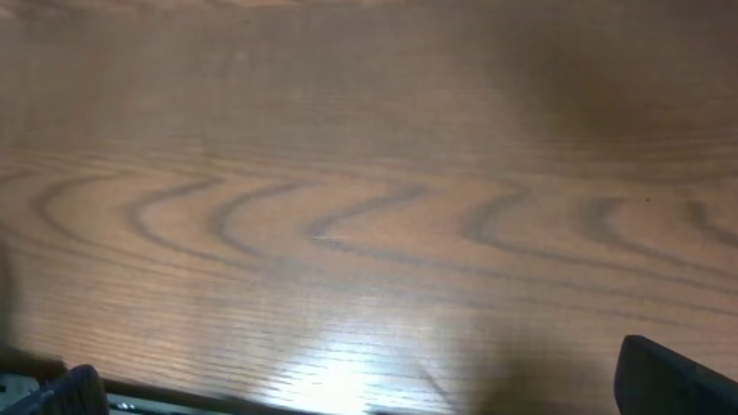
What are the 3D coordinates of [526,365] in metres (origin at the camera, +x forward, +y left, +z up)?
(0.404, -0.125, -0.126)

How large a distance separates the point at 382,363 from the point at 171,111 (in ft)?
1.055

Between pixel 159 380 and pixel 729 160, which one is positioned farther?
pixel 159 380

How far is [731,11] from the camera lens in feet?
1.377

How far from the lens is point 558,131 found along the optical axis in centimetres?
42.8

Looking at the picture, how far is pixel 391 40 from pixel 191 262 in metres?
0.281

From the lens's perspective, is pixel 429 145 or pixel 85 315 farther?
pixel 85 315

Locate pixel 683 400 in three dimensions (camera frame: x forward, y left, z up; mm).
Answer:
(78, -48, -29)

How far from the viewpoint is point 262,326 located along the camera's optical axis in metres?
0.446

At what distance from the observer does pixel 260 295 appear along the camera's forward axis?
1.479 feet

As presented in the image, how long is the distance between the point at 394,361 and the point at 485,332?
3.11 inches

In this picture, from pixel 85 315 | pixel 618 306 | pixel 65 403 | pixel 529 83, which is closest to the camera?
pixel 65 403

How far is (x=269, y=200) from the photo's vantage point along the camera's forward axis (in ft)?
1.522

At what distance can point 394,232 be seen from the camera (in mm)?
439

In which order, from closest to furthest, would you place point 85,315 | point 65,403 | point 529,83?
1. point 65,403
2. point 529,83
3. point 85,315

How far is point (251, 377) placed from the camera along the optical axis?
44.1 centimetres

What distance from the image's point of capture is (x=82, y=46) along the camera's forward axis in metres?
0.530

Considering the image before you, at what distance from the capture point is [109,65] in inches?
20.47

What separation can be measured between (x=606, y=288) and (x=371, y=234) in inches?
7.65

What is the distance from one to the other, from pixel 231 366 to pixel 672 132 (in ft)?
1.389

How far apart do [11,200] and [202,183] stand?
228 millimetres

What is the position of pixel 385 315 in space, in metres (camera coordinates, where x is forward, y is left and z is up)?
(0.429, -0.013, -0.093)
